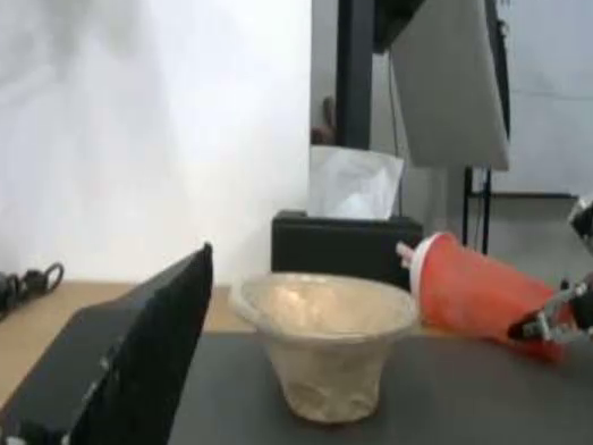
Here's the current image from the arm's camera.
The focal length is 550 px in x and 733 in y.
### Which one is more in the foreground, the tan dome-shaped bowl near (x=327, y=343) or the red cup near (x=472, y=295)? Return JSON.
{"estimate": "tan dome-shaped bowl"}

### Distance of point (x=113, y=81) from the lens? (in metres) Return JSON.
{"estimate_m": 0.867}

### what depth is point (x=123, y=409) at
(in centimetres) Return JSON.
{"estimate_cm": 9.9}

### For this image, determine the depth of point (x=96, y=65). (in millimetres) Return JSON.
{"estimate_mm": 867}

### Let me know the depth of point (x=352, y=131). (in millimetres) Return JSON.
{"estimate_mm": 957}

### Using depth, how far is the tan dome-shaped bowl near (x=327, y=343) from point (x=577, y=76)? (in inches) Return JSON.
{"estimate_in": 104.7}

